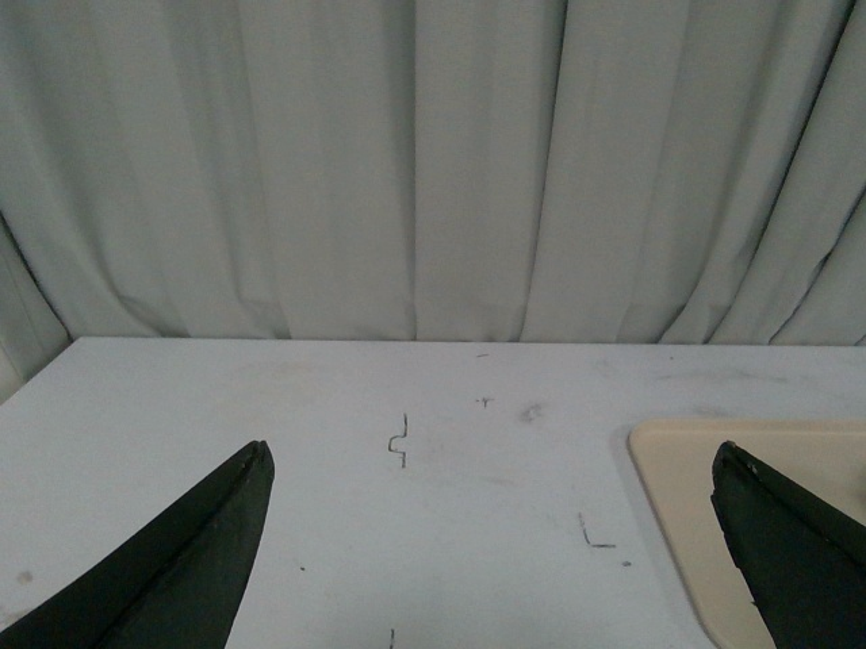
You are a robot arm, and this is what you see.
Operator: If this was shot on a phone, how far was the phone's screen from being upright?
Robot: 29 degrees
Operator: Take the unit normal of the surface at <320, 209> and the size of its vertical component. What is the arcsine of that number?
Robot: 9 degrees
